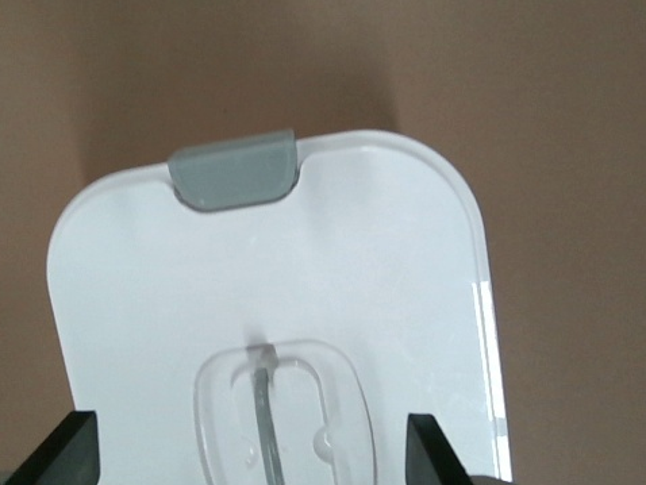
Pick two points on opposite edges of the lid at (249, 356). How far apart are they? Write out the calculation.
Actual size ≈ 22.9 cm
Edges: (69, 379), (494, 326)
Size in the image = √((494 - 69)² + (379 - 326)²) = 428 px
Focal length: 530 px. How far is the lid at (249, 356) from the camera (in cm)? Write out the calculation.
Distance = focal length · actual size / size in the image = 530 · 22.9 / 428 = 28.4 cm
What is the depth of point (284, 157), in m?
0.251
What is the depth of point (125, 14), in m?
0.399
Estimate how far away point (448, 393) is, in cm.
27.2
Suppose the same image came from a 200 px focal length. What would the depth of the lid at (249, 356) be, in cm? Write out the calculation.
Distance = focal length · actual size / size in the image = 200 · 22.9 / 428 = 10.7 cm
